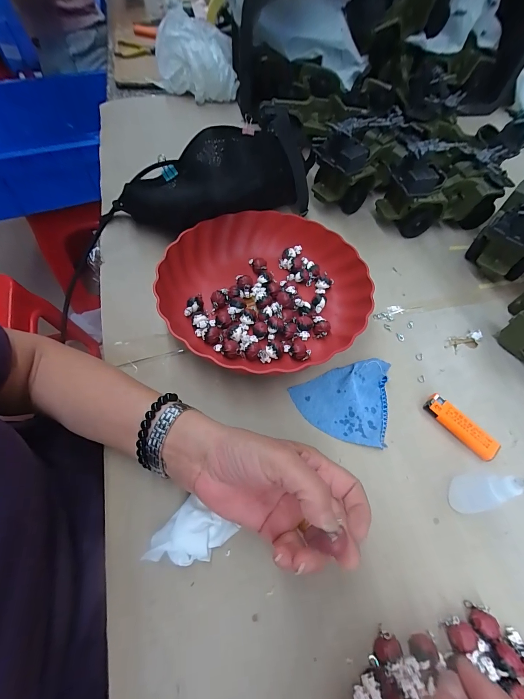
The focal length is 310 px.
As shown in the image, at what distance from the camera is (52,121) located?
1000 millimetres

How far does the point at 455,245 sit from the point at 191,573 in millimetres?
566

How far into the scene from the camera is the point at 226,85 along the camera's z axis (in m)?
0.647

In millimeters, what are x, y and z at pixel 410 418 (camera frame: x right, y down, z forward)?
(162, 76, 328)

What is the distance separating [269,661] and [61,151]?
3.145ft

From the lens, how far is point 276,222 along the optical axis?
0.430m

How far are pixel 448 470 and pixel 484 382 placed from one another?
130 millimetres

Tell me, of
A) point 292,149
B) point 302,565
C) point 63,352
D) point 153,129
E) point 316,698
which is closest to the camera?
point 302,565

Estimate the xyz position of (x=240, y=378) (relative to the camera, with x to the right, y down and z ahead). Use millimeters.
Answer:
(-24, 33, 341)

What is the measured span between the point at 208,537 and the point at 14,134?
3.745 ft

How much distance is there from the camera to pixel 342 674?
0.222m

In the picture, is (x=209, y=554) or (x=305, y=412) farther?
(x=305, y=412)

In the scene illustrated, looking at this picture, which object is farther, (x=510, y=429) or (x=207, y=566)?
(x=510, y=429)

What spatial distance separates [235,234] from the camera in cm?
42.7

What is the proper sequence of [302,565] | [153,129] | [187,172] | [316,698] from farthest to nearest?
[153,129], [187,172], [316,698], [302,565]

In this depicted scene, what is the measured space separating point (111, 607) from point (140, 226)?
1.451 feet

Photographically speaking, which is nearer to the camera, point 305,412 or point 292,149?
point 305,412

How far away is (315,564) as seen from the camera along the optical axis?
0.653 ft

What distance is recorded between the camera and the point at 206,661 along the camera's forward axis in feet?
0.743

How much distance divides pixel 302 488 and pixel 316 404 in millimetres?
144

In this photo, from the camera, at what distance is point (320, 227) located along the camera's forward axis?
415 millimetres

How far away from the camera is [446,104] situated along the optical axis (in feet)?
1.731

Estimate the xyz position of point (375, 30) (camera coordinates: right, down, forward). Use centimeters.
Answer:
(20.2, -55.9, 55.9)
